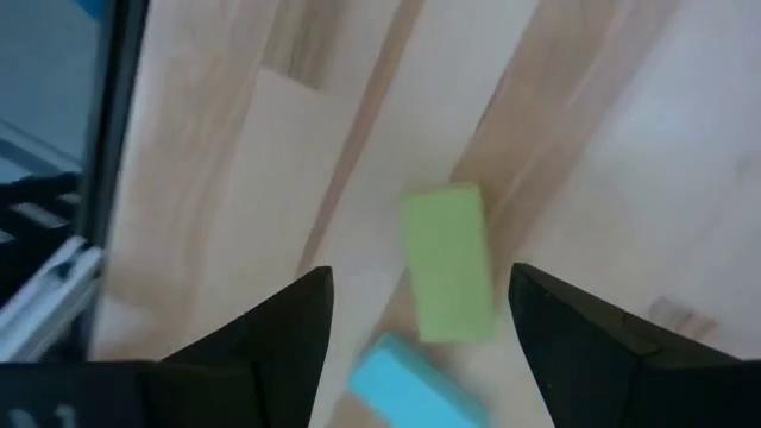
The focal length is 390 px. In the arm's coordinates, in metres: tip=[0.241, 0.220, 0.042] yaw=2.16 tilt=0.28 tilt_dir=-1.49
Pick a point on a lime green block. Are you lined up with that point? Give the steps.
Lime green block: pixel (442, 214)
Where the gripper would land: (433, 258)
Gap right in the image ≈ 0.003 m
Gap up in the image ≈ 0.015 m
Image right, in the arm's axes = (cos(yaw), sin(yaw)) = (cos(2.16), sin(2.16)) = (-0.556, 0.831)
Image up, in the arm's axes = (-sin(yaw), cos(yaw)) = (-0.831, -0.556)
Move = gap right * image right + gap up * image up = 0.003 * (-0.556, 0.831) + 0.015 * (-0.831, -0.556) = (-0.014, -0.006) m
New position = tip + move = (0.241, 0.220) + (-0.014, -0.006) = (0.227, 0.214) m
Distance to move = sqrt((-0.014)^2 + (-0.006)^2) = 0.015 m
Lined up (within 0.02 m)? 0.015 < 0.02, so yes
